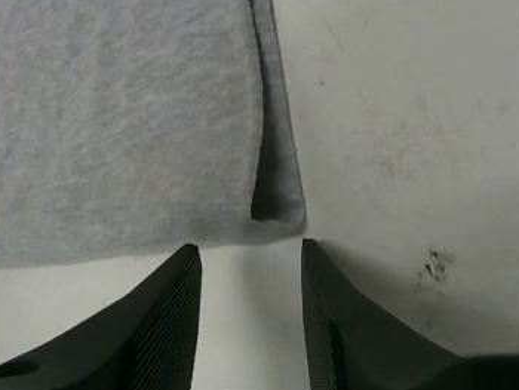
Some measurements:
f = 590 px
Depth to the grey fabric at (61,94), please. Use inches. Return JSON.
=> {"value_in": 8.7}
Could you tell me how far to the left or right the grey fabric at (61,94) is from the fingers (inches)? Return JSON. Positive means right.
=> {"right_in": -2.9}
